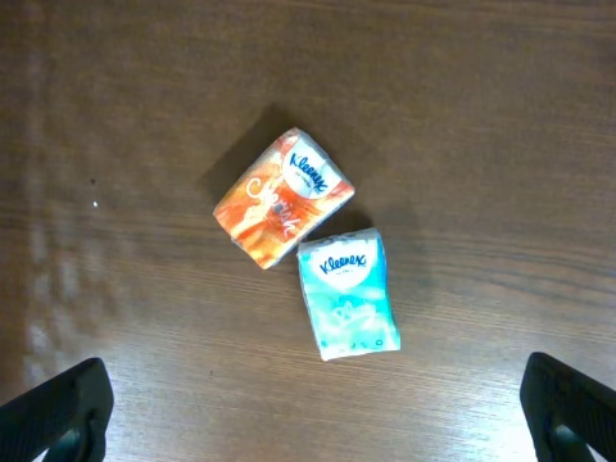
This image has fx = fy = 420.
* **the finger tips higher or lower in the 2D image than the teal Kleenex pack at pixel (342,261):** lower
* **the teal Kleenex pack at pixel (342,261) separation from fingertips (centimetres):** 15.8
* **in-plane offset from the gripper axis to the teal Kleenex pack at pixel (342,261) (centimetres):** right by 1.4, down by 5.4
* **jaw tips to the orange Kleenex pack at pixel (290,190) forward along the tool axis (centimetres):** 16.6
